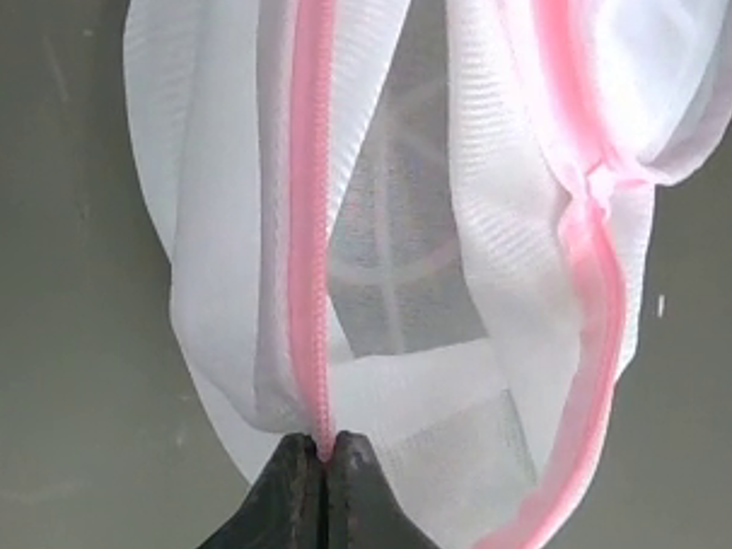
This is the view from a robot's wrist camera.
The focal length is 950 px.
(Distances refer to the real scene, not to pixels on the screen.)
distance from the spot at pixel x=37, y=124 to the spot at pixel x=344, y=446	12.9cm
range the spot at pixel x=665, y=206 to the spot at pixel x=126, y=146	18.7cm
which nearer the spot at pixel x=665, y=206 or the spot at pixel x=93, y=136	The spot at pixel x=93, y=136
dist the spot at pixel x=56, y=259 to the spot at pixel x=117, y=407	4.2cm
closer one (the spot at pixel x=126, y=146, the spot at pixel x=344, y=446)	The spot at pixel x=344, y=446
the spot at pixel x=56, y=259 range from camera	22.9cm
